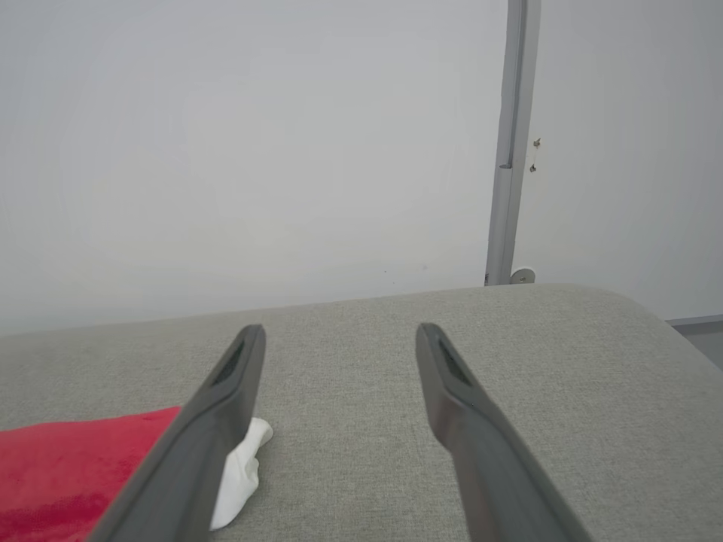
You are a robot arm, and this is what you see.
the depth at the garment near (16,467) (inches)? 9.0
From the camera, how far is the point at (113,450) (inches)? 9.7
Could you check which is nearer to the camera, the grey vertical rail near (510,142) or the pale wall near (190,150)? pale wall
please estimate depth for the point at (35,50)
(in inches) 16.7
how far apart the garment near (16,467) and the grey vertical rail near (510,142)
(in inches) 26.6
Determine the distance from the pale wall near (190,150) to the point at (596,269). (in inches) 28.9
